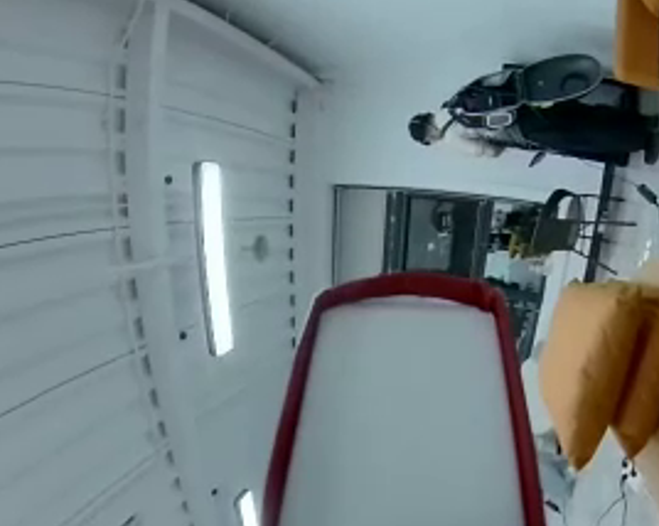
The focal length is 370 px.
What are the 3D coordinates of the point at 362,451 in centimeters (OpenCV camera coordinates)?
(0.7, 4.4, 8.1)

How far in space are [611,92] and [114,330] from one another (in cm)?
376.0

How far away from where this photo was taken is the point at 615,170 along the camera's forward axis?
2583 mm

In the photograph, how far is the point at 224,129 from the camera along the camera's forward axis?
291.2cm

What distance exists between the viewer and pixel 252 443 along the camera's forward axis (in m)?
3.38

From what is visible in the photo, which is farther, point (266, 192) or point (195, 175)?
point (266, 192)

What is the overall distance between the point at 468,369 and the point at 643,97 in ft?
10.53

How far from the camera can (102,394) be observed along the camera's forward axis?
1988mm

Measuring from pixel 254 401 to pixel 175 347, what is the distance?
1.33 meters

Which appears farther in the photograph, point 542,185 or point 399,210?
point 399,210

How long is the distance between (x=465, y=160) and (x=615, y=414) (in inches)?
116.06

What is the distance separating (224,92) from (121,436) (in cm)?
243.6

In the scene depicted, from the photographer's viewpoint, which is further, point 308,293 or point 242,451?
point 308,293

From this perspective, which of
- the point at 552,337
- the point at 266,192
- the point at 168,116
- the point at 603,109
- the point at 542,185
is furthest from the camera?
the point at 266,192

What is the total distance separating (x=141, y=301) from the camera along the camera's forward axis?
2276mm

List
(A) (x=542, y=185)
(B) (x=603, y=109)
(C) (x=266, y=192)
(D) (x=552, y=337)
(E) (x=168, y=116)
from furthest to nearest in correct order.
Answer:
(C) (x=266, y=192), (A) (x=542, y=185), (E) (x=168, y=116), (B) (x=603, y=109), (D) (x=552, y=337)

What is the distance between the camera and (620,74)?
1200mm

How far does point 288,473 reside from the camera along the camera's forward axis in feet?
0.26

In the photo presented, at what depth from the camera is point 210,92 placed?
107.07 inches

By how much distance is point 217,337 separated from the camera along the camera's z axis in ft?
7.80

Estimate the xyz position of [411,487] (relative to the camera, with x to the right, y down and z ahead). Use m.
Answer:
(0.017, 0.050, 0.072)

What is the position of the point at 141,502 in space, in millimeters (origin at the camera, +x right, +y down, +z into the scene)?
(-1366, 1495, 2129)

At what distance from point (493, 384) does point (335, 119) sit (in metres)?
3.87
